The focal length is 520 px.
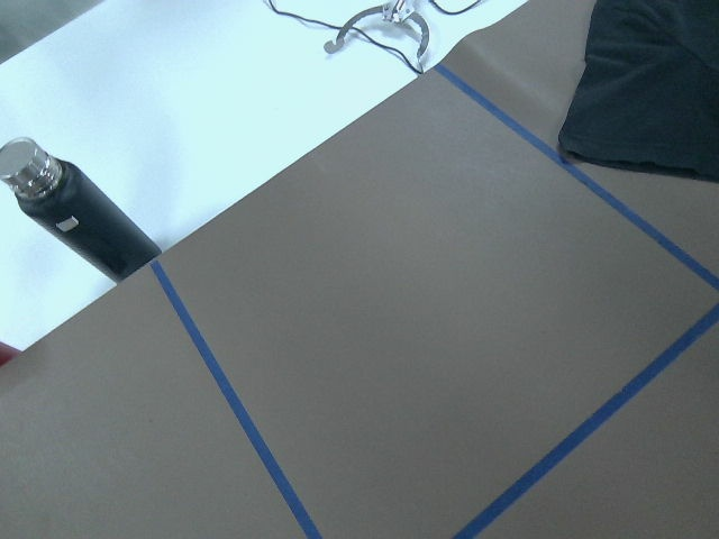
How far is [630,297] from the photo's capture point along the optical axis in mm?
467

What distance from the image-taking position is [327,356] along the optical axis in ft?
1.618

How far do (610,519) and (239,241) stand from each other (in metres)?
0.427

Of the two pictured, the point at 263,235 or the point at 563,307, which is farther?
the point at 263,235

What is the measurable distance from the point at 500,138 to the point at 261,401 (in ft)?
1.220

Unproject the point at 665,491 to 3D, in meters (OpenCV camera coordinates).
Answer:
(0.233, 0.167, 0.396)

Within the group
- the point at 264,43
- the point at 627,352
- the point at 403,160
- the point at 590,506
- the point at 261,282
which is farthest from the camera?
the point at 264,43

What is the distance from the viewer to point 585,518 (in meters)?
0.398

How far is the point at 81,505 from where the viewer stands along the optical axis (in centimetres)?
46.9

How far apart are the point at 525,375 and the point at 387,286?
5.98 inches

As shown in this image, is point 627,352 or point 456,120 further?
point 456,120

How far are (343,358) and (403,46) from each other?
0.544 m

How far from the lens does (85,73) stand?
91.2 centimetres

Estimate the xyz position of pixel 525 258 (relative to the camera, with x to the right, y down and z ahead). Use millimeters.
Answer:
(159, -13, 502)

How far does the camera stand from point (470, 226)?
52.9cm

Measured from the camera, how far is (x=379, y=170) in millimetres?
582

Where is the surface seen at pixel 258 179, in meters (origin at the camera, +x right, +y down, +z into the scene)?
(-0.143, -0.132, 0.740)

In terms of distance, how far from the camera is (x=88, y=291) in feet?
2.304

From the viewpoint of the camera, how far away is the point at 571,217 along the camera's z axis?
1.683 feet

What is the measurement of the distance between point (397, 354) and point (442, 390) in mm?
52

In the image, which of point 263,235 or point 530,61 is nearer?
point 263,235

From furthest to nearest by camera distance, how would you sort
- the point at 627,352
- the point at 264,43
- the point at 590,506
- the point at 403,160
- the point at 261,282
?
the point at 264,43, the point at 403,160, the point at 261,282, the point at 627,352, the point at 590,506

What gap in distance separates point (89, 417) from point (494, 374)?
38.7 cm
